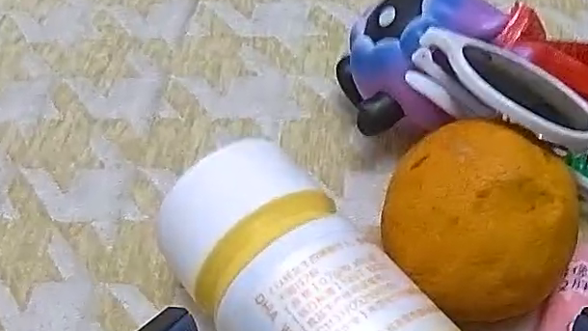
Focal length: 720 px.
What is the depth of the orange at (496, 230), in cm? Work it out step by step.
Physical span ~ 5.1 cm
Edges: (413, 147), (554, 288)
Span in pixels = sqrt((554 - 413)**2 + (288 - 147)**2) = 199 px
Depth = focal length * physical span / span in pixels = 720 * 5.1 / 199 = 18.5 cm
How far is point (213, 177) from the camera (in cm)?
17.6
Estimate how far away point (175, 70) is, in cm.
26.0
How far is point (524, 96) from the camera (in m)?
0.197
